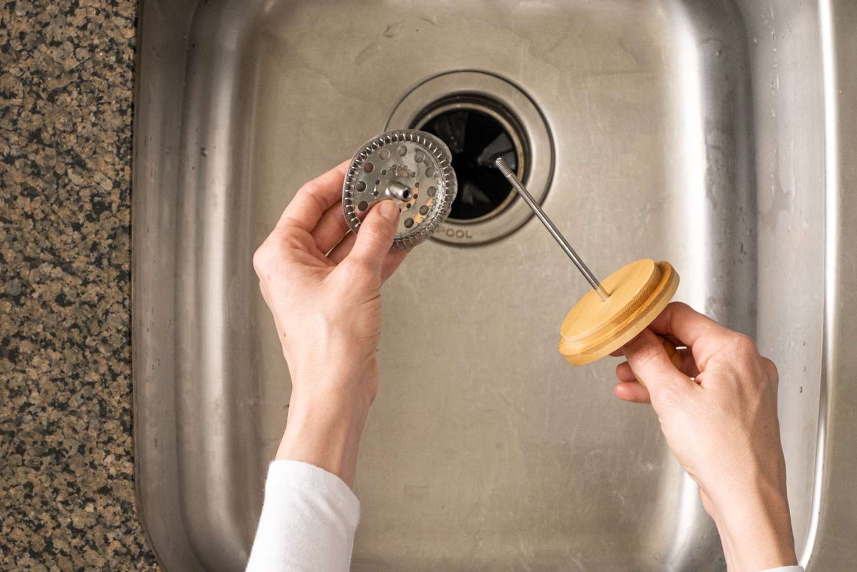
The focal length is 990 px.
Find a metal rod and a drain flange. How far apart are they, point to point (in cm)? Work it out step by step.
Metal rod: at (552, 227), depth ≈ 60.4 cm
Drain flange: at (477, 181), depth ≈ 70.1 cm
Difference in the image plane ≈ 5.6 cm
Depth difference = 70.1 - 60.4 = 9.7 cm
Distance = √(difference in the image plane² + depth difference²) = √(5.6² + 9.7²) = 11.2 cm
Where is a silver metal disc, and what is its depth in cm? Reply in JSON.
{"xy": [402, 183], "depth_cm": 60.7}
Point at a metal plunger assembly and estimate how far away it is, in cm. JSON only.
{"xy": [606, 297], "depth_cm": 57.6}
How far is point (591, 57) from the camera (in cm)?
70.8
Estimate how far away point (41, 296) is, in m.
0.626
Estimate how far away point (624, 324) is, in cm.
53.4
